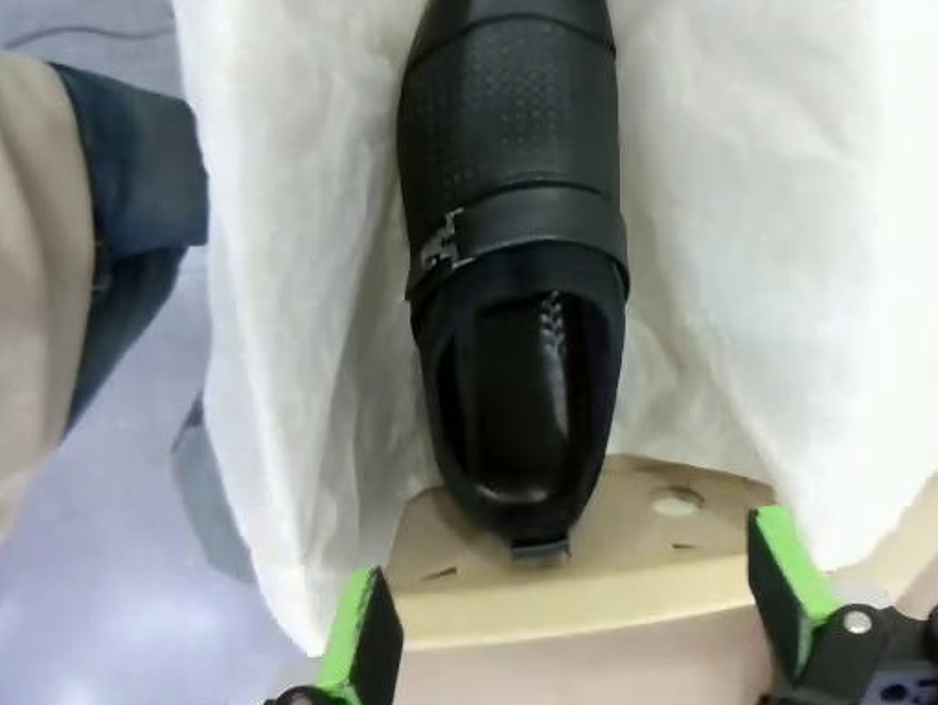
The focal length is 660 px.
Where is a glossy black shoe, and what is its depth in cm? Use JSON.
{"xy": [506, 104], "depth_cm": 21.8}
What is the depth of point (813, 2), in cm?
17.9
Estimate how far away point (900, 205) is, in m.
0.21
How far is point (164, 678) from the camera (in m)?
1.34
